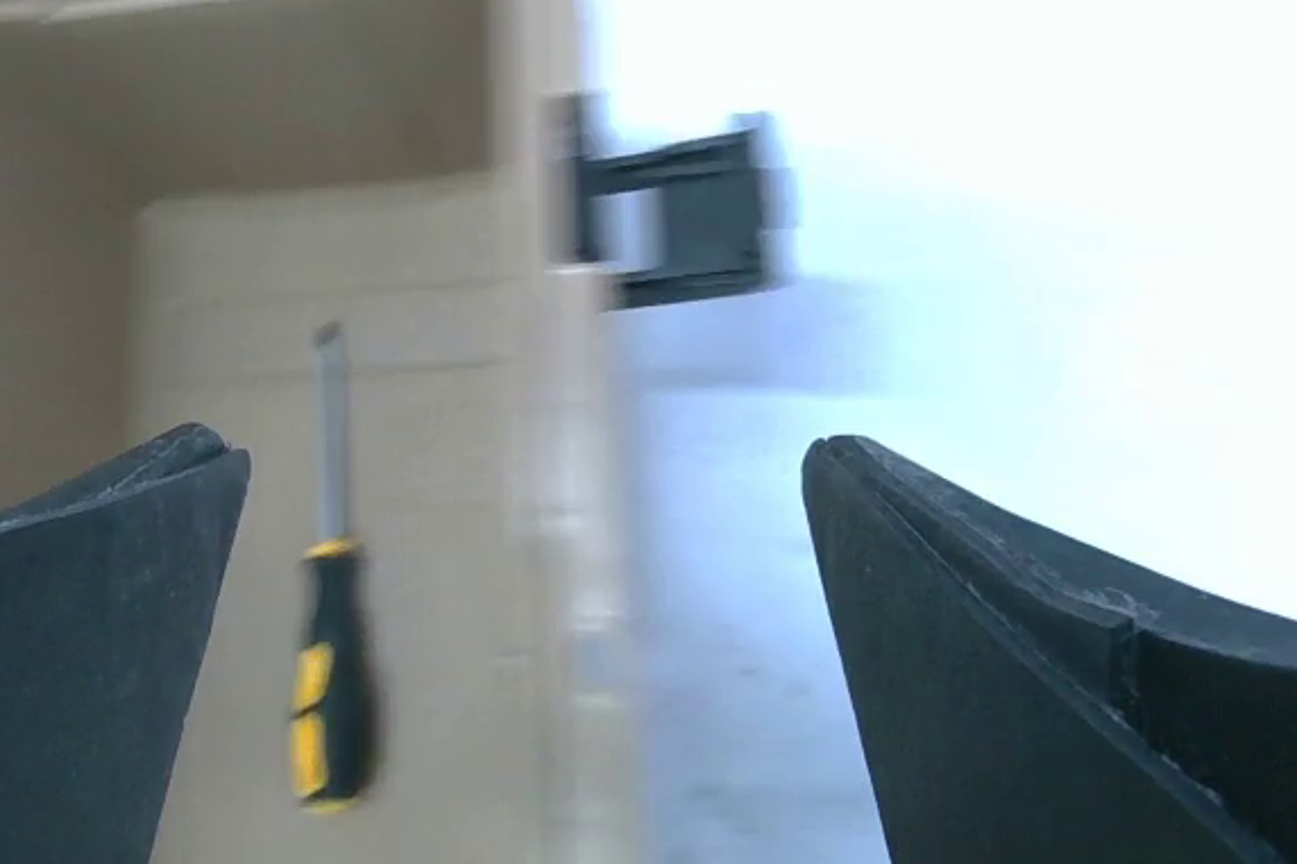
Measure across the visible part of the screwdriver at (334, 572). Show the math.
Actual size ≈ 20.1 cm
Opposite edges: (334, 323), (334, 810)
Size in the image = 810 - 323 = 487 px
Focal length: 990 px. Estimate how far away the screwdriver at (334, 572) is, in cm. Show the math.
Distance = focal length * actual size / size in the image = 990 * 20.1 / 487 = 40.9 cm
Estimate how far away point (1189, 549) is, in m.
0.388
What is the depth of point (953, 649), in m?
0.097
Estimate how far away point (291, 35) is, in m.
0.326
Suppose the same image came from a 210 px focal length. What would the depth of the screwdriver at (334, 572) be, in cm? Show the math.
Distance = focal length * actual size / size in the image = 210 * 20.1 / 487 = 8.7 cm
